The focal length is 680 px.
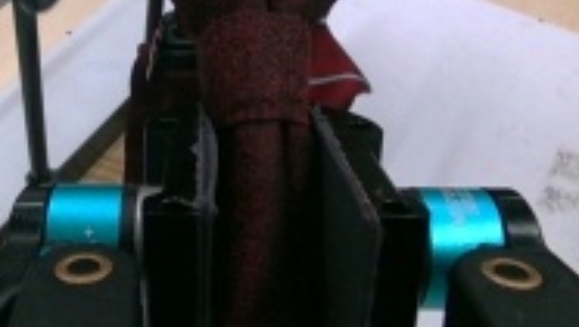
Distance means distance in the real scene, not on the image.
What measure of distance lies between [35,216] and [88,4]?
39.4 centimetres

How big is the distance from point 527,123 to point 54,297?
0.392 m

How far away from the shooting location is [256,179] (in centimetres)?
8.6

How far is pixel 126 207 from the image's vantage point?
0.257 feet

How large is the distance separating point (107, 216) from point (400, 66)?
0.372m

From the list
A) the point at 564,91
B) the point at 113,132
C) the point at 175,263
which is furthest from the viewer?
the point at 564,91

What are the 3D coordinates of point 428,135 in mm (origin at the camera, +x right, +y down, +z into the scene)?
(76, -16, 396)

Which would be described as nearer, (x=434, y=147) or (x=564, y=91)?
(x=434, y=147)

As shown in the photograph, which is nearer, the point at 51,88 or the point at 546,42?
the point at 51,88

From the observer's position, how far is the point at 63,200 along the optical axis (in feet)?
0.259

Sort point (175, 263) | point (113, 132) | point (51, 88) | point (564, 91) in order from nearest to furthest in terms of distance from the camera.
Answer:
point (175, 263), point (113, 132), point (51, 88), point (564, 91)

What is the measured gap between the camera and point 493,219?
8.0 cm

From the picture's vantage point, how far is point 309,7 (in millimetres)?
93

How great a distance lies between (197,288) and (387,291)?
2.0 cm

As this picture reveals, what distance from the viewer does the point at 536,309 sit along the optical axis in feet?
0.214

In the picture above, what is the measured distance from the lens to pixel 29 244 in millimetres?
76

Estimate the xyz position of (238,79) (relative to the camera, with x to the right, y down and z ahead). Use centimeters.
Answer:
(-0.7, -1.1, 8.6)

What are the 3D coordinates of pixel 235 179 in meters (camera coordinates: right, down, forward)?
(-0.007, 0.002, 0.087)

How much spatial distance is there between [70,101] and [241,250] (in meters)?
0.305

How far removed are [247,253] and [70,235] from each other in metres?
0.023

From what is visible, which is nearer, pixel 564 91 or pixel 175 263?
pixel 175 263

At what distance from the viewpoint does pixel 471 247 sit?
78 millimetres

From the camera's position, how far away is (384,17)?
0.464 metres
